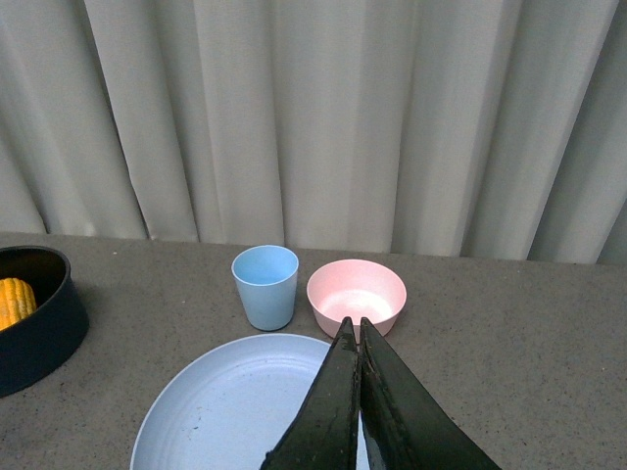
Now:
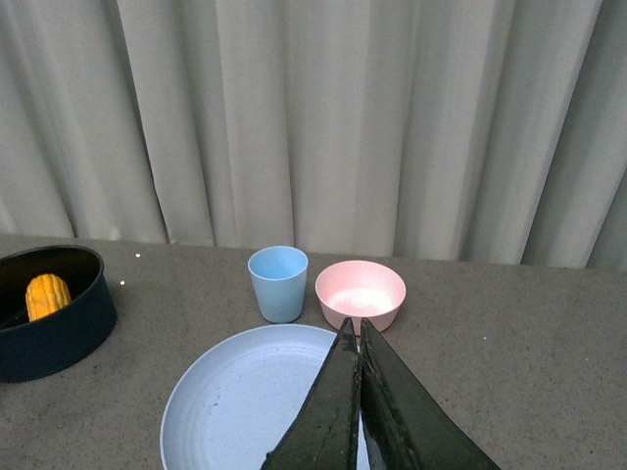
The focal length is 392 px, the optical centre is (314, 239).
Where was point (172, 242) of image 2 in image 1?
[153, 238]
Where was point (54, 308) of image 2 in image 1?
[15, 319]
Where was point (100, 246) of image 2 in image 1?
[73, 243]
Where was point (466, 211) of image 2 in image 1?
[470, 203]
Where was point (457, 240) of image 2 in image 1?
[459, 235]
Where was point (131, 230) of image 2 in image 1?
[107, 225]
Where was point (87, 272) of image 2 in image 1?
[54, 276]
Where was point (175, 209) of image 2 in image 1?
[154, 203]
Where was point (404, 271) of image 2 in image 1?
[403, 269]
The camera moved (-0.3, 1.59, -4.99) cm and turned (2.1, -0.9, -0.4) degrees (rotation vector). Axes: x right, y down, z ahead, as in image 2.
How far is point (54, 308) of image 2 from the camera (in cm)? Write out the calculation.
In image 1: (15, 319)
Lens distortion: small
Without the rotation = (15, 319) rotated by (-2.1, 0.9, 0.4) degrees = (22, 331)
Disparity in x = 22 - 54 = -32 px
Pixels from centre = 22 - 314 = -292 px
Depth = (focal length × move right - pixels from centre × move ahead) / disparity = (392 × (-0.3) - (-292) × (-4.99)) / (-32) = (-117.6 - 1457.08) / (-32) = -1574.68 / (-32) = 49.2 cm
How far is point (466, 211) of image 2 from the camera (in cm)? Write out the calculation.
In image 1: (470, 203)
Lens distortion: small
Without the rotation = (470, 203) rotated by (-2.1, 0.9, 0.4) degrees = (477, 218)
Disparity in x = 477 - 466 = 11 px
Pixels from centre = 477 - 314 = 163 px
Depth = (focal length × move right - pixels from centre × move ahead) / disparity = (392 × (-0.3) - 163 × (-4.99)) / 11 = (-117.6 - (-813.37)) / 11 = 695.77 / 11 = 63.3 cm
